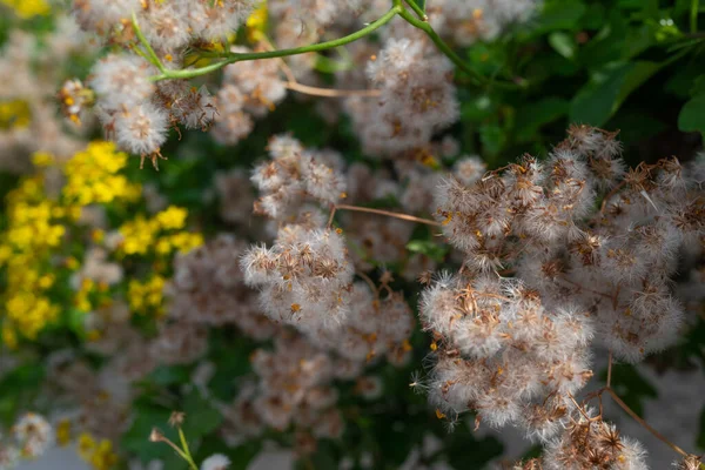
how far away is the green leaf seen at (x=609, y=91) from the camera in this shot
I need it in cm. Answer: 32.9cm
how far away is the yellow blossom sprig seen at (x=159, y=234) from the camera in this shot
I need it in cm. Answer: 43.7cm
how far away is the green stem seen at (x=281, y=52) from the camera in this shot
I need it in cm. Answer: 28.5cm
